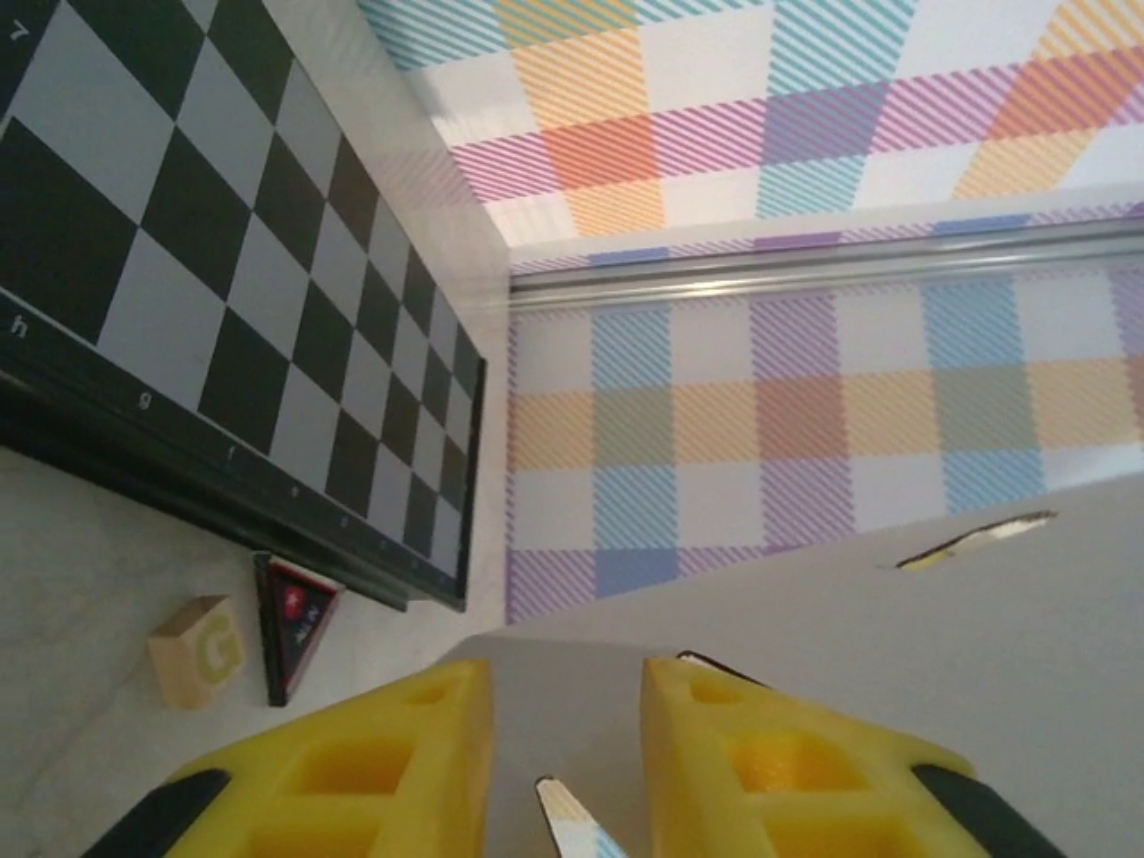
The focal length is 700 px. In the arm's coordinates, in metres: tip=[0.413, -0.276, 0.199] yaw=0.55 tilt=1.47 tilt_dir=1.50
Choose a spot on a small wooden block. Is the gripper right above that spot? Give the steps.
Small wooden block: at (197, 651)
Going straight down, the gripper lands: left of the picture
Error right in the picture ≈ 0.135 m
Error up in the picture ≈ 0.037 m
Picture right, in the arm's axes = (cos(yaw), sin(yaw)) = (cos(0.55), sin(0.55)) = (0.853, 0.523)
Picture up, in the arm's axes = (-sin(yaw), cos(yaw)) = (-0.523, 0.853)
Move = error right × picture right + error up × picture up = 0.135 × (0.853, 0.523) + 0.037 × (-0.523, 0.853) = (0.096, 0.102) m
Target = tip + move = (0.413, -0.276) + (0.096, 0.102) = (0.509, -0.174) m
Length of the move = √(0.096² + 0.102²) = 0.140 m
Lined up (within 0.02 m)? 0.140 ≥ 0.02, so no
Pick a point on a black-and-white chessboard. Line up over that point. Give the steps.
Black-and-white chessboard: at (235, 306)
Going straight down, the gripper lands: left of the picture
Error right in the picture ≈ 0.072 m
Error up in the picture ≈ 0.138 m
Picture right, in the arm's axes = (cos(yaw), sin(yaw)) = (cos(0.55), sin(0.55)) = (0.853, 0.523)
Picture up, in the arm's axes = (-sin(yaw), cos(yaw)) = (-0.523, 0.853)
Move = error right × picture right + error up × picture up = 0.072 × (0.853, 0.523) + 0.138 × (-0.523, 0.853) = (-0.011, 0.155) m
Target = tip + move = (0.413, -0.276) + (-0.011, 0.155) = (0.402, -0.121) m
Length of the move = √((-0.011)² + 0.155²) = 0.155 m
Lined up before moving (within 0.02 m)? 0.155 ≥ 0.02, so no
